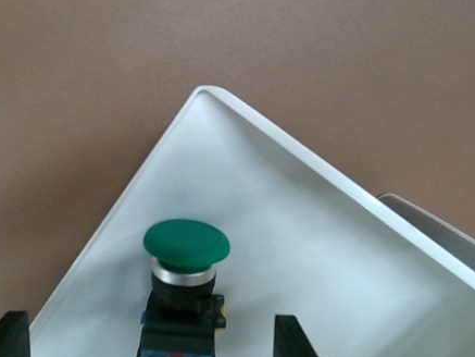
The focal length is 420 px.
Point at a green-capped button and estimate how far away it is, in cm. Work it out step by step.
Location: (188, 246)
Opposite edges: (143, 241), (229, 250)
Size in the image = sqrt((229 - 143)^2 + (250 - 241)^2) = 86 px
Physical size: about 4.0 cm
Distance from the camera = focal length * physical size / size in the image = 420 * 4.0 / 86 = 19.5 cm
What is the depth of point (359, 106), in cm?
26.9
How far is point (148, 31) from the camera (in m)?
0.26
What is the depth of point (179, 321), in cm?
20.4
